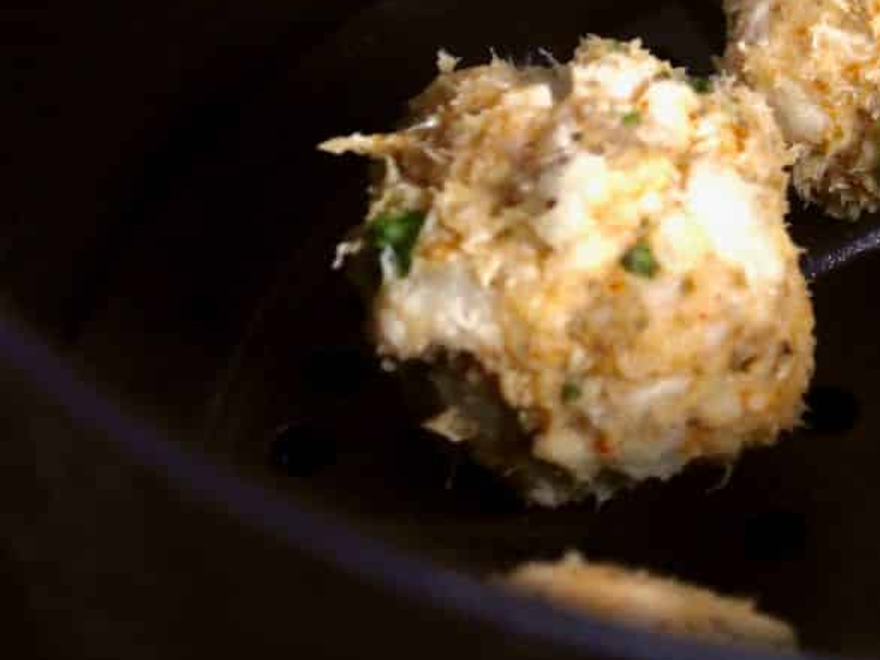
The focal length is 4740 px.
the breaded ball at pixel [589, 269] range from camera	16.3 in
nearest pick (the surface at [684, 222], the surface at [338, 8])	the surface at [684, 222]
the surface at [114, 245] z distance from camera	18.3 in
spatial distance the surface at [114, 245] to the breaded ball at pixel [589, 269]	2.8 in
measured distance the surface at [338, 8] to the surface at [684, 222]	3.1 in
